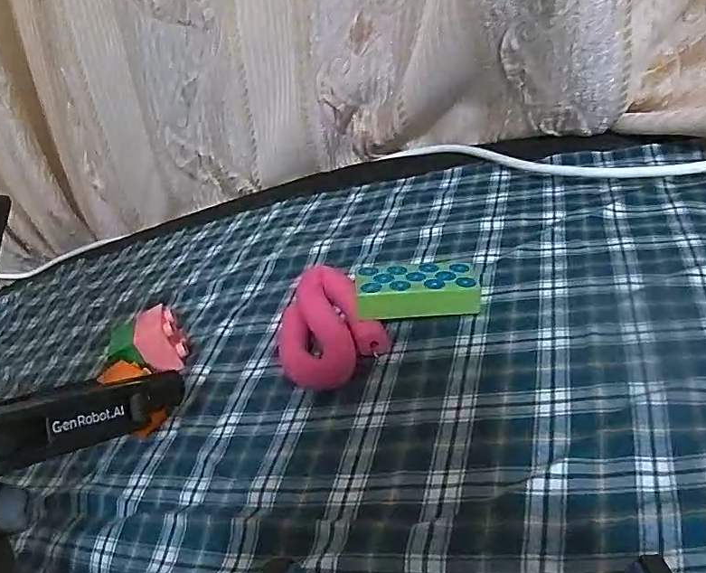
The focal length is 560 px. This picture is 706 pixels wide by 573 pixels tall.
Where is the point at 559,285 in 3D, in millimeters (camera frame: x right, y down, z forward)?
(102, -3, 268)

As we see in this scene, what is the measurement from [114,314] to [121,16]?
0.857ft

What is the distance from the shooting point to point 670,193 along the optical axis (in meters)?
0.31

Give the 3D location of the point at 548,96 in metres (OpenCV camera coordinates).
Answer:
(0.131, -0.143, 0.372)

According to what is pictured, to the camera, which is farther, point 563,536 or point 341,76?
point 341,76

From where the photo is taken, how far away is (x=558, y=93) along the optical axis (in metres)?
0.36

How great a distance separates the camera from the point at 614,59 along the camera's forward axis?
0.33 m

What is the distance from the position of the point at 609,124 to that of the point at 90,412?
0.38 m

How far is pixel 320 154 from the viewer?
496 mm

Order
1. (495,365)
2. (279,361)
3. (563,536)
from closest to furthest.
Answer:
(563,536) < (495,365) < (279,361)

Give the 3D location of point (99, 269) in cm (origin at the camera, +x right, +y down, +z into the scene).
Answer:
(-26.8, -3.0, 54.9)

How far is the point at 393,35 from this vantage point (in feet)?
1.33

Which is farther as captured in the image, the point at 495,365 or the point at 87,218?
the point at 87,218

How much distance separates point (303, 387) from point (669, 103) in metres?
0.32

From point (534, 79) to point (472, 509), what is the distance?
31.0 centimetres

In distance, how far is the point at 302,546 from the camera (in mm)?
187

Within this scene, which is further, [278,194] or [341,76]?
[278,194]

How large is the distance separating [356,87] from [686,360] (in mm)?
339

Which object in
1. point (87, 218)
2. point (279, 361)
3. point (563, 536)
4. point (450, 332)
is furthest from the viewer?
point (87, 218)

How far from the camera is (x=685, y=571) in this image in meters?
0.13

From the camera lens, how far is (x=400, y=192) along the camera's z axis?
1.389 feet

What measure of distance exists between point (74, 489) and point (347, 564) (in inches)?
6.81

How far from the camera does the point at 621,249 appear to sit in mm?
277
